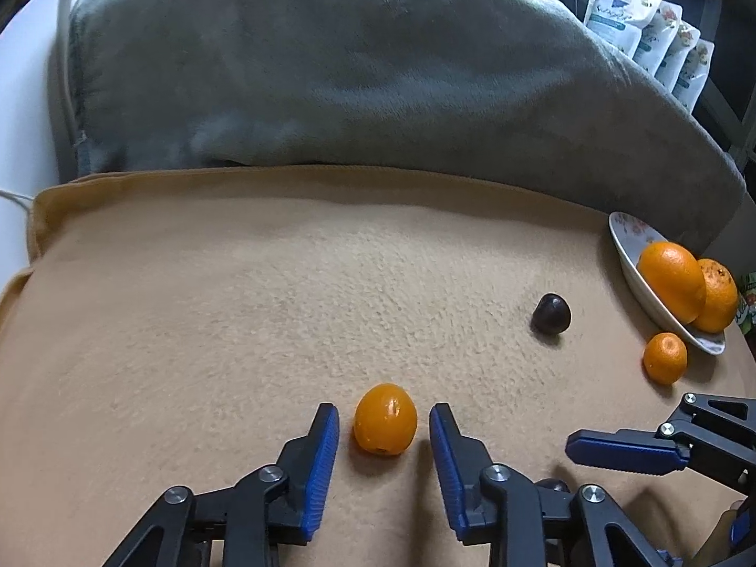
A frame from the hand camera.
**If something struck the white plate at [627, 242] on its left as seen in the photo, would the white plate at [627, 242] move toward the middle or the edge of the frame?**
the edge

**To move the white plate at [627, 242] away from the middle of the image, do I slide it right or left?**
right

